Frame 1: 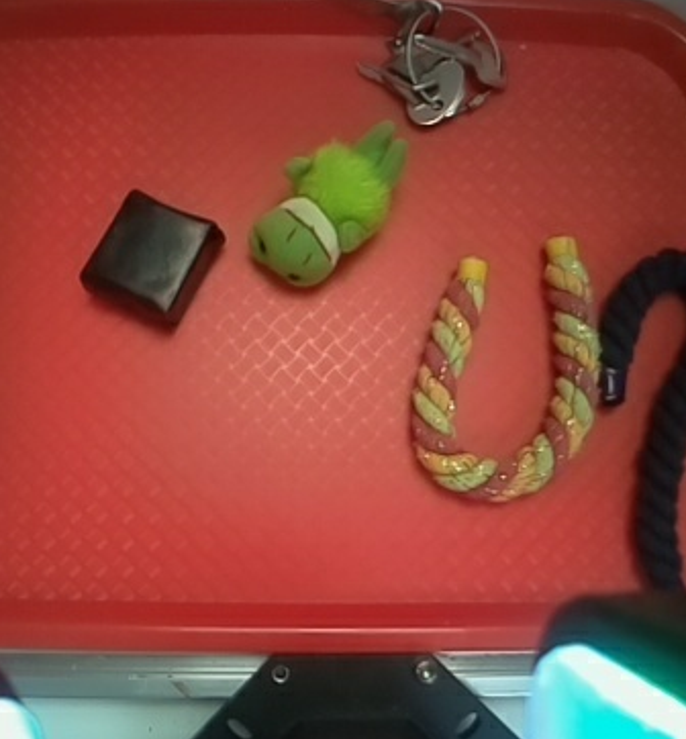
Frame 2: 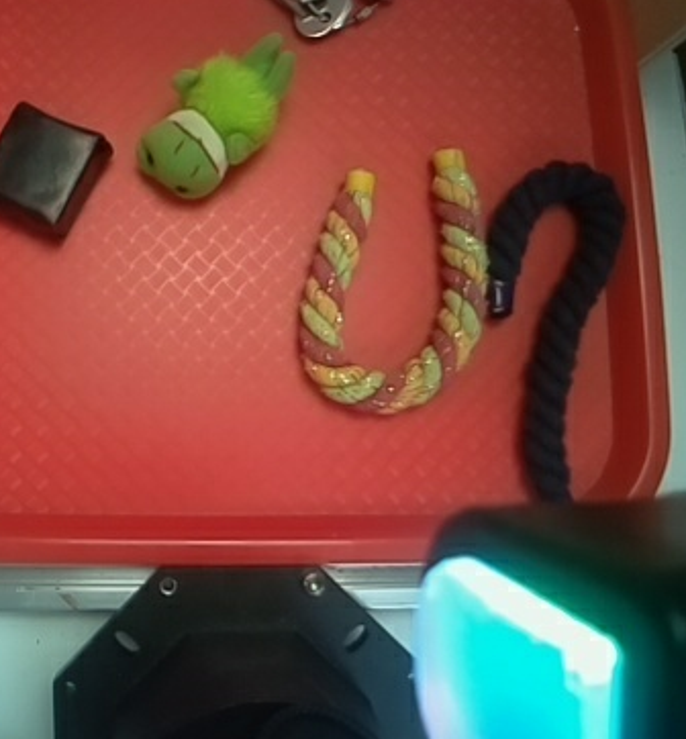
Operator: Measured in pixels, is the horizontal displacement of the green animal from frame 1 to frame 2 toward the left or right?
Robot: Left
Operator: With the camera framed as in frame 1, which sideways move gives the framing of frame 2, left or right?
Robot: Right
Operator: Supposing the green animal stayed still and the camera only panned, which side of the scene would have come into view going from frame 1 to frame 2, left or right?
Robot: Right
